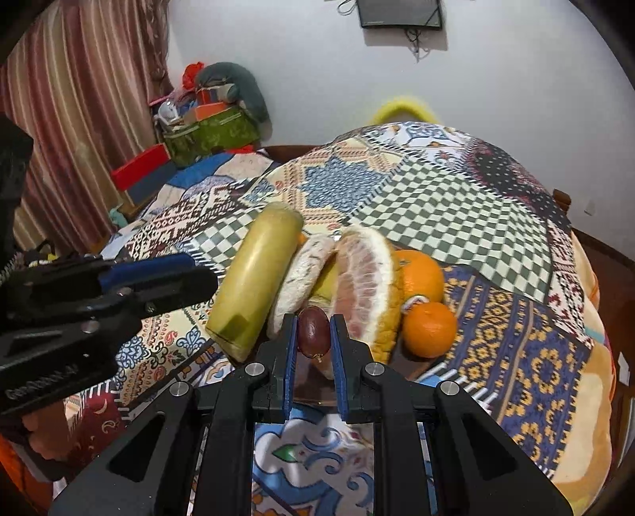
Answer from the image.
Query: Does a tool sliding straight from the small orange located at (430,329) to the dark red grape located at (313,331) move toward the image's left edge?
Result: yes
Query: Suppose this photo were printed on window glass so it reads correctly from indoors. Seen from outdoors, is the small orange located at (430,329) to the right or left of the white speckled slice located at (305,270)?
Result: left
